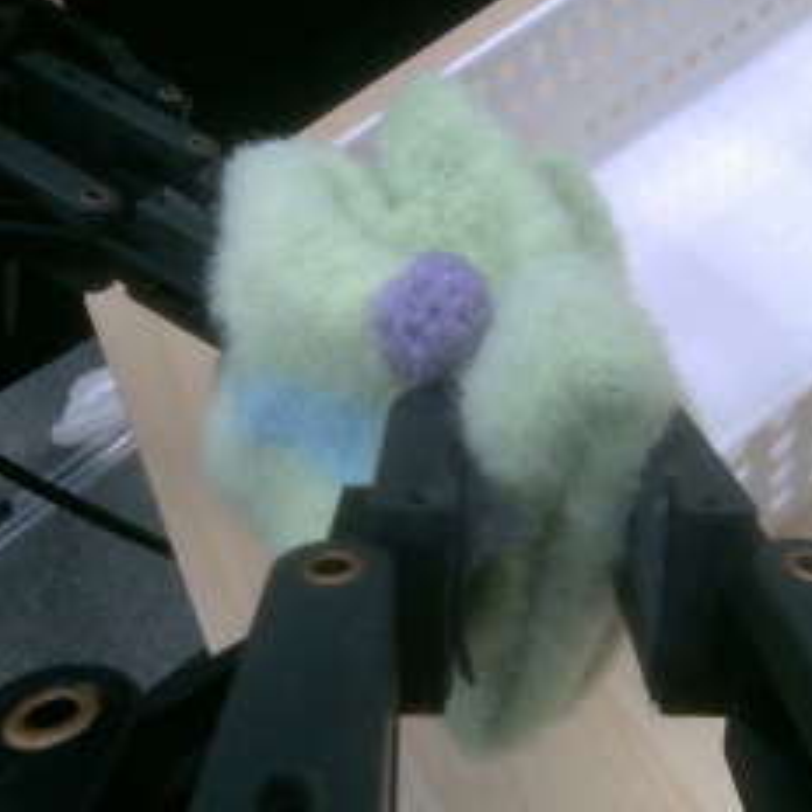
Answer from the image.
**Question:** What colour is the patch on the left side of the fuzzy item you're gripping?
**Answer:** The patch is blue.

**Question:** how wide the purple bobble at [432, 316] is?
**Answer:** It's about 1.5 centimetres across.

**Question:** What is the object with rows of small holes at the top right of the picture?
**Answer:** A white plastic basket

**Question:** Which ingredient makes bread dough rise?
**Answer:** Yeast

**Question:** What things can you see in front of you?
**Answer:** I can see a fuzzy green fabric item with a bobble on it, black gripper parts, a wooden surface, a white perforated basket and a black cable.

